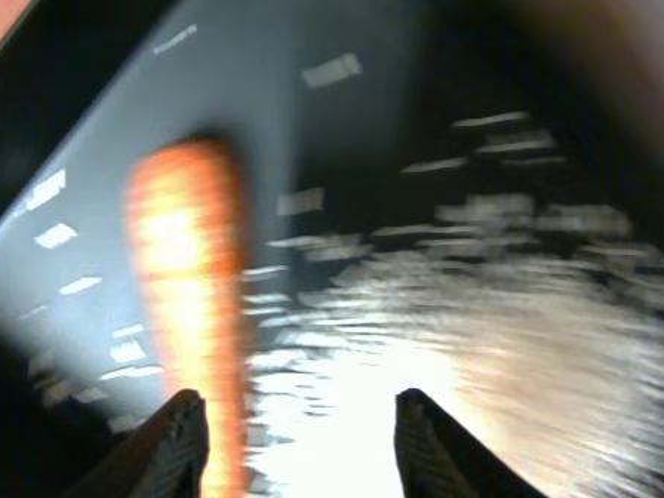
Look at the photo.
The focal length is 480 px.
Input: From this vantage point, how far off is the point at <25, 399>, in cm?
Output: approximately 14.8 centimetres
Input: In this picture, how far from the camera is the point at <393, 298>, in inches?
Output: approximately 6.3 inches
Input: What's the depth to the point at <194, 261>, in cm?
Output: approximately 14.3 centimetres
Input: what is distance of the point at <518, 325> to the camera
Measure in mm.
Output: approximately 167 millimetres
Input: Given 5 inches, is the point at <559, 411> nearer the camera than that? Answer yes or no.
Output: no
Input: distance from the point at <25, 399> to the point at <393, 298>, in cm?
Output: approximately 12.4 centimetres
